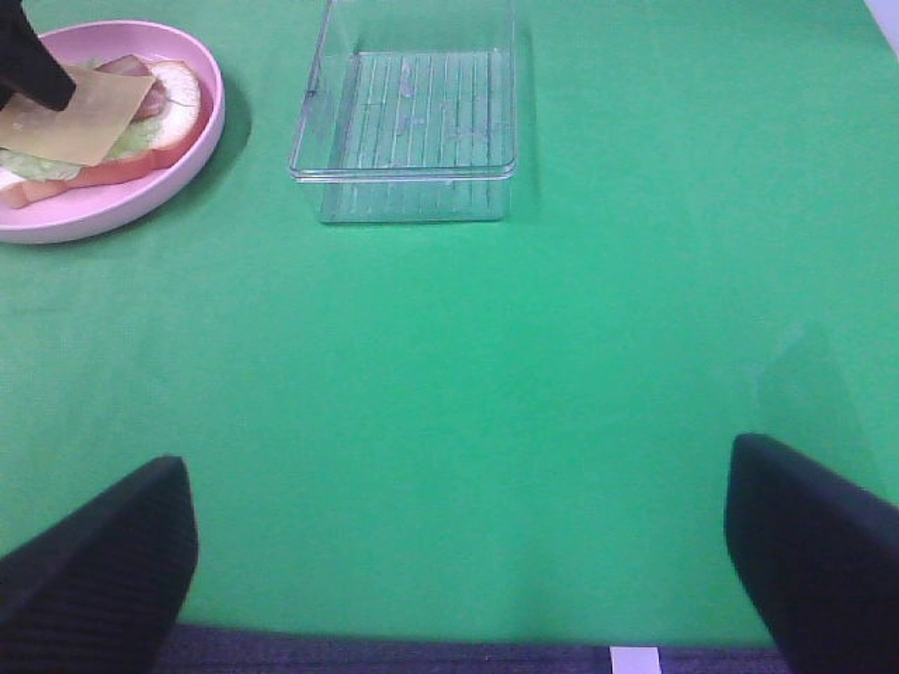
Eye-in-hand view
Which direction, left or right, aligns the end effector with the plate at pixel (84, 226)?
Left
Along the tool's pointing axis, how far past the tip is the plate at pixel (84, 226) (centimeters)?
32.1 cm
